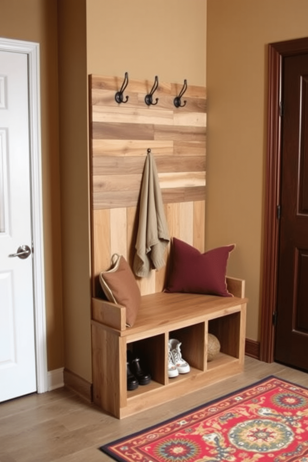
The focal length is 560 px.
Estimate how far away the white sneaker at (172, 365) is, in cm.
341.6
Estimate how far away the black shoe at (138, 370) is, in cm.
333.2
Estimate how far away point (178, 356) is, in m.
3.482
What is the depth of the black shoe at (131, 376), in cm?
324.2
